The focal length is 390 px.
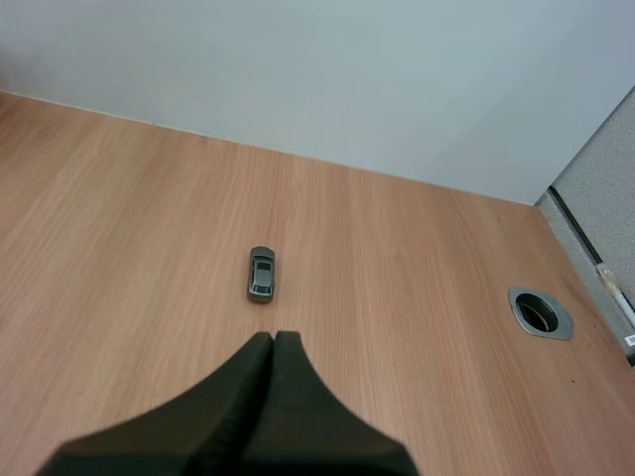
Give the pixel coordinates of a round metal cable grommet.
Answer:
(541, 314)

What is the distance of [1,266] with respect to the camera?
1.129 ft

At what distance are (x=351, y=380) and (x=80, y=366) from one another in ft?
0.747

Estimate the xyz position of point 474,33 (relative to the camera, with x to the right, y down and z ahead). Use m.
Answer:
(0.183, -0.247, 0.450)

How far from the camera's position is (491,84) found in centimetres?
49.6

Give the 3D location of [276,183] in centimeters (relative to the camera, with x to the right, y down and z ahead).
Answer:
(-5.9, -7.8, 51.8)

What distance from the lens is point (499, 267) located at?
0.514 m

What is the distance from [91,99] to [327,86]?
32.0 centimetres

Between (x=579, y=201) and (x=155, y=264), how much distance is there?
0.585m

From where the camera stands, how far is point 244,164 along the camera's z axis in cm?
52.9

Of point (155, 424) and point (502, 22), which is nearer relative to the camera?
point (155, 424)

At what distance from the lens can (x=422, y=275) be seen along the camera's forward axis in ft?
1.540

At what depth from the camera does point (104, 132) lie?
0.504 m

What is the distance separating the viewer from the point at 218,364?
1.095 feet

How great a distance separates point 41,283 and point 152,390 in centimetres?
14.7

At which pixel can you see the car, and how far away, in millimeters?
(261, 274), 383 millimeters

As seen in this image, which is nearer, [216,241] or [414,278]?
[216,241]

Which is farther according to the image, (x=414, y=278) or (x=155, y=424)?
(x=414, y=278)

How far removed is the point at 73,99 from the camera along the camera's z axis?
1.692ft
